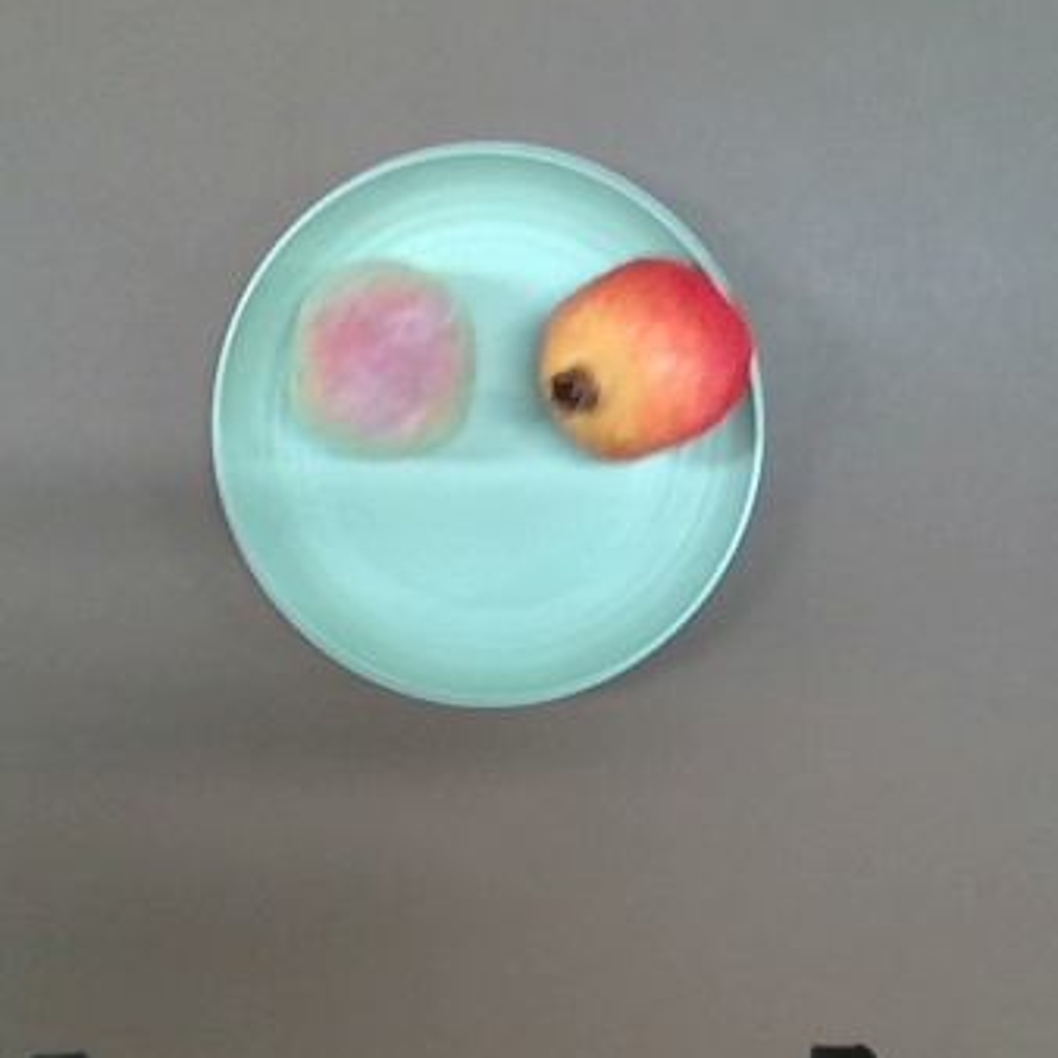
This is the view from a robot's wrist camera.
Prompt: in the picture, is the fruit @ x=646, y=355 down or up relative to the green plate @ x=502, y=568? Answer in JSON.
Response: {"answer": "up"}

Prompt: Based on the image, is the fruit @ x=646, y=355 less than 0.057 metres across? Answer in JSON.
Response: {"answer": false}

